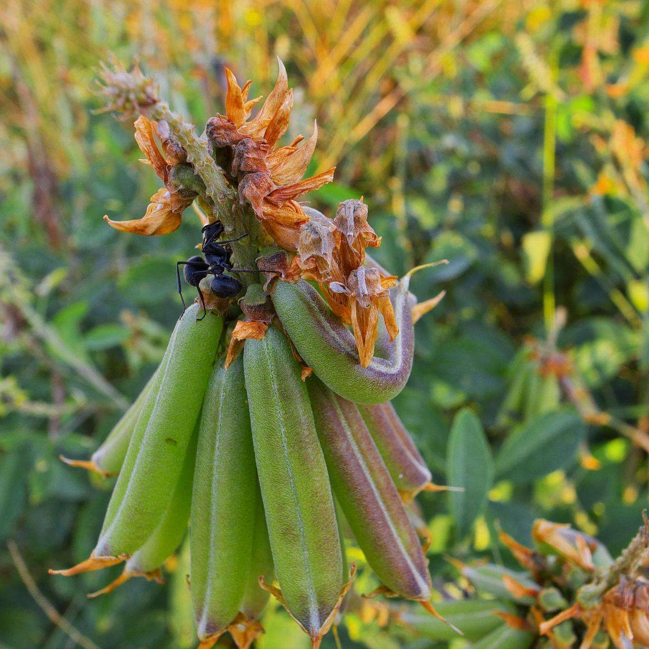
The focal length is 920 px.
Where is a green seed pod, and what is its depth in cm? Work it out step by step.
Pixel: (292, 485)
Opposite edges: (267, 331), (319, 640)
Apparent span = √((319 − 267)² + (640 − 331)²) = 313 px
Actual span ≈ 3.9 cm
Distance from the camera = focal length × actual span ÷ apparent span = 920 × 3.9 ÷ 313 = 11.5 cm
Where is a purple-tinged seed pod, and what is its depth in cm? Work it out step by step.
Pixel: (369, 496)
Opposite edges: (315, 377), (416, 599)
Apparent span = √((416 − 315)² + (599 − 377)²) = 244 px
Actual span ≈ 3.2 cm
Distance from the camera = focal length × actual span ÷ apparent span = 920 × 3.2 ÷ 244 = 12.1 cm
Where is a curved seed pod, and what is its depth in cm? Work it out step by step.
Pixel: (125, 472)
Opposite edges: (86, 571), (176, 326)
Apparent span = √((176 − 86)² + (571 − 326)²) = 261 px
Actual span ≈ 3.5 cm
Distance from the camera = focal length × actual span ÷ apparent span = 920 × 3.5 ÷ 261 = 12.3 cm
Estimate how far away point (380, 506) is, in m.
0.121
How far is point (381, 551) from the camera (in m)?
0.121
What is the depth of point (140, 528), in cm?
12.1
